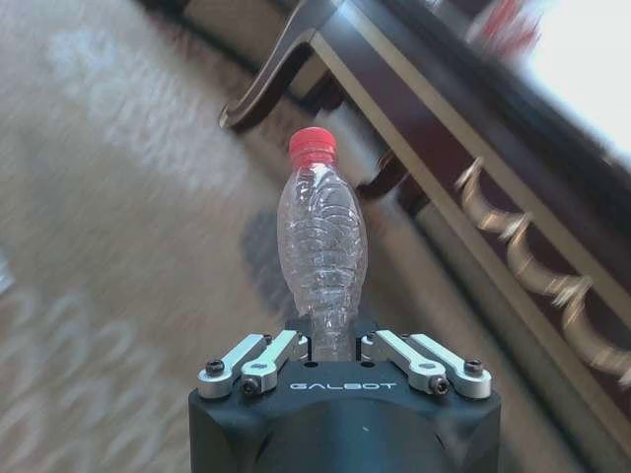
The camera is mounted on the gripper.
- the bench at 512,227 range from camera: 54 cm
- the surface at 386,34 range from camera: 72 cm
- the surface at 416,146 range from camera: 68 cm
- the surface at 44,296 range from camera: 49 cm
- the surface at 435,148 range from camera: 64 cm
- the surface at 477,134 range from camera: 59 cm
